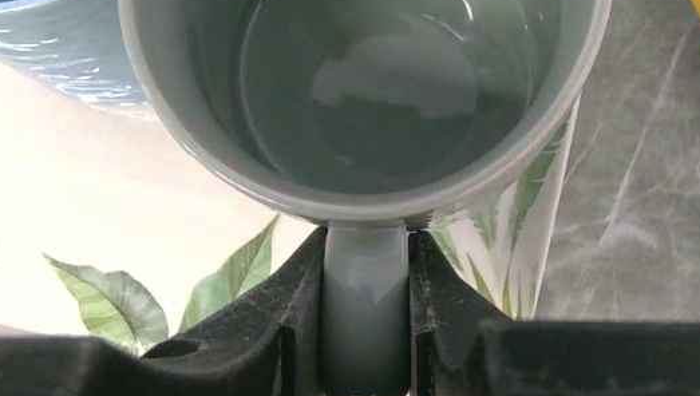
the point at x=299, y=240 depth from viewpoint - 0.23 m.
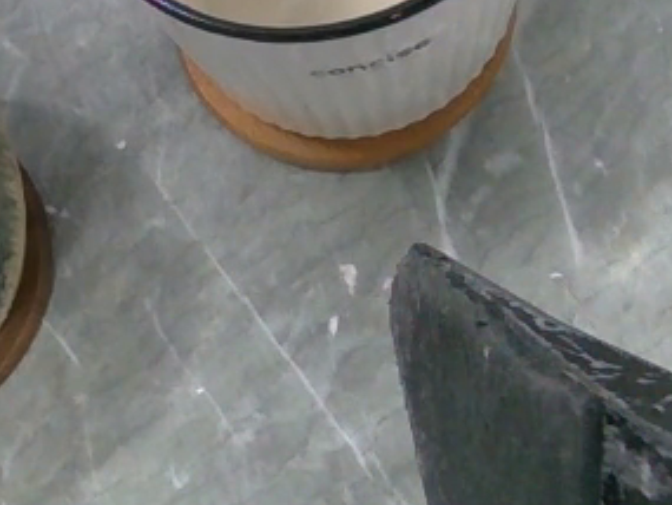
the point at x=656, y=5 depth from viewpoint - 0.27 m.
